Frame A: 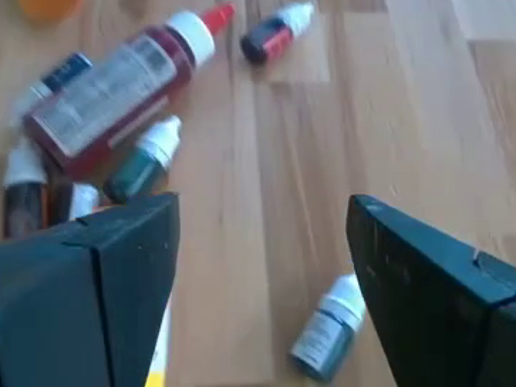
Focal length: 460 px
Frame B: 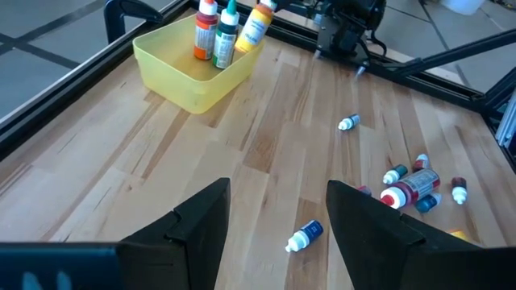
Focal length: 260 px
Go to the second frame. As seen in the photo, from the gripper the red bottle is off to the right.
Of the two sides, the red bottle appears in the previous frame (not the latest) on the left.
